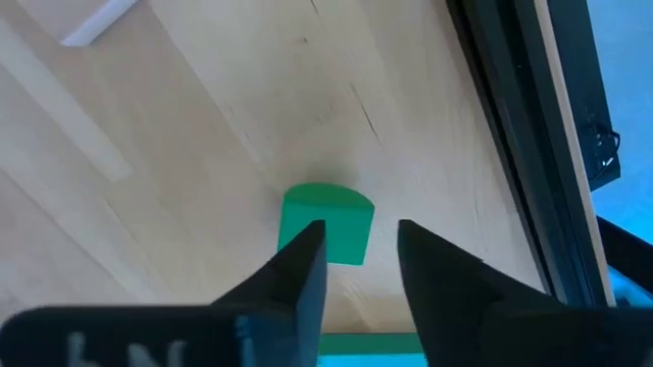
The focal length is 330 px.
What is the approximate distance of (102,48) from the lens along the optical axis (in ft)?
0.415

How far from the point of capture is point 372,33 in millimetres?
133

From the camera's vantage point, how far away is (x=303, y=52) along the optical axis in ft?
0.439

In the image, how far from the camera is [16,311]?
167 mm

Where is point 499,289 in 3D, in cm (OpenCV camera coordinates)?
(3.3, 2.0, 6.2)

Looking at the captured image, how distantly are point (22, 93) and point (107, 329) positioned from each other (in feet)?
0.476

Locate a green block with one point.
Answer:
(330, 220)

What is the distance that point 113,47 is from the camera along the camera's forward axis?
0.127 meters

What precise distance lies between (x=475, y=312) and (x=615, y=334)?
2.6 centimetres

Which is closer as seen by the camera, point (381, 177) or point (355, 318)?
point (381, 177)

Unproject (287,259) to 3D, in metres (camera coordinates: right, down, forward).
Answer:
(-0.009, 0.018, 0.076)

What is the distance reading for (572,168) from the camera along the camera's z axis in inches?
5.93

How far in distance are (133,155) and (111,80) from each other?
3.2 centimetres

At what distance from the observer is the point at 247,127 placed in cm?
14.3

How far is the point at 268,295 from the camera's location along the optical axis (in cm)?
6.0

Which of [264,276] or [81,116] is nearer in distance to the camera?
[264,276]

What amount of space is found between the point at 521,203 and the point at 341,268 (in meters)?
0.097

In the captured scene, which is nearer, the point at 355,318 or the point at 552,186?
the point at 552,186
